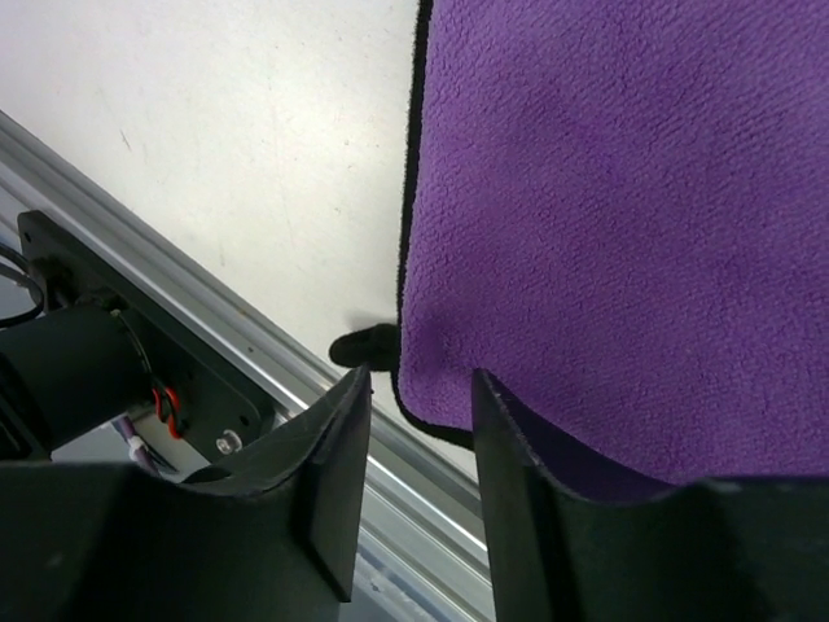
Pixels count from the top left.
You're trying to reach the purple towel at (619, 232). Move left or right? right
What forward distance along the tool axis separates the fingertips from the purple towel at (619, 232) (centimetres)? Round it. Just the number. 2
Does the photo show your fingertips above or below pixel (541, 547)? above
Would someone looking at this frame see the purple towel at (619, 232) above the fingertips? yes
